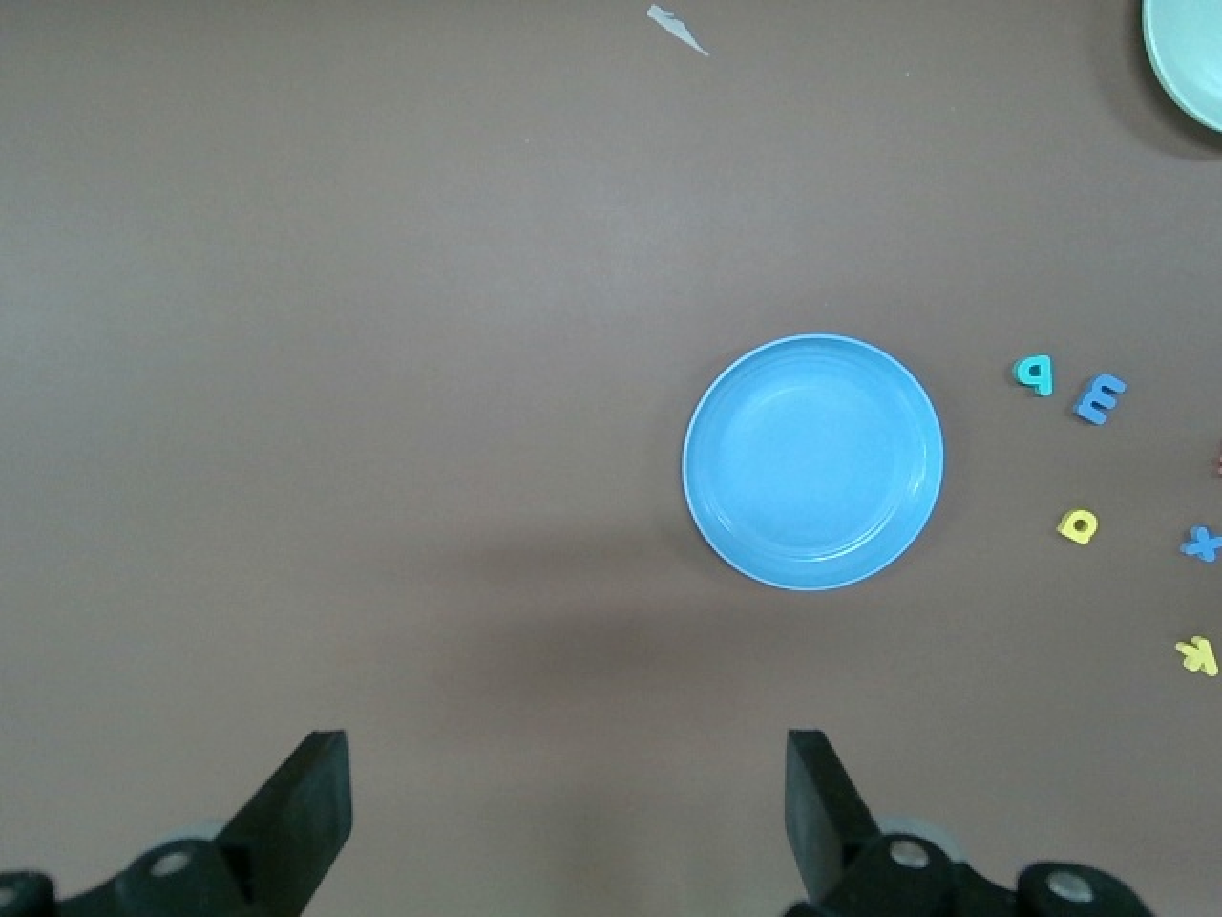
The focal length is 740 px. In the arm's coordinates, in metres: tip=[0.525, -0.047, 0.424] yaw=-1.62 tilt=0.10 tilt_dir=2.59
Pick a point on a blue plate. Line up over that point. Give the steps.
Blue plate: pixel (812, 449)
Going straight down, the gripper lands at: (628, 453)
Offset right in the picture: about 0.142 m
Offset up in the picture: about 0.001 m
Picture right, in the arm's axes = (cos(yaw), sin(yaw)) = (cos(-1.62), sin(-1.62)) = (-0.049, -0.999)
Picture up, in the arm's axes = (-sin(yaw), cos(yaw)) = (0.999, -0.049)
Move = offset right * picture right + offset up * picture up = 0.142 * (-0.049, -0.999) + 0.001 * (0.999, -0.049) = (-0.006, -0.142) m
Goal = tip + move = (0.525, -0.047) + (-0.006, -0.142) = (0.519, -0.189) m
Length of the move = sqrt((-0.006)^2 + (-0.142)^2) = 0.142 m
Lined up to begin with (within 0.02 m)? 0.142 >= 0.02, so no
